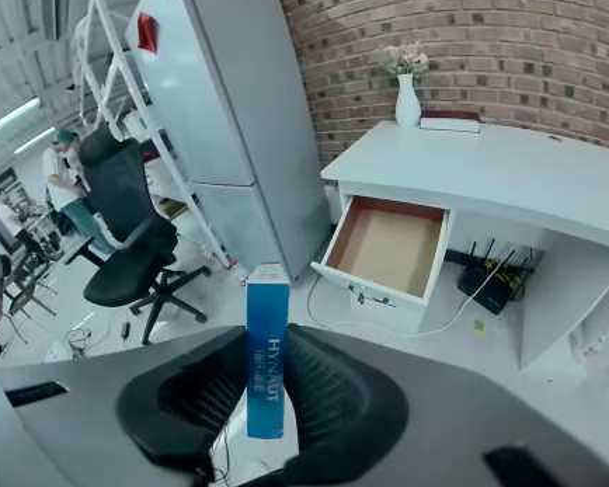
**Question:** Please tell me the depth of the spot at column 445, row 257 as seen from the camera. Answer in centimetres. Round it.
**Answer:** 119

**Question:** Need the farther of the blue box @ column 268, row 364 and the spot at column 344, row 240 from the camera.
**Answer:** spot at column 344, row 240

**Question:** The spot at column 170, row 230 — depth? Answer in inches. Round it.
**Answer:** 43

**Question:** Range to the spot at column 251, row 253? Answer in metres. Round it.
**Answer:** 1.25

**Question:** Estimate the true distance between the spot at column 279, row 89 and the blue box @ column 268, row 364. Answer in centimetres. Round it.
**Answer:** 103

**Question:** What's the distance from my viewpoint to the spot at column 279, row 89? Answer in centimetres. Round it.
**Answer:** 80

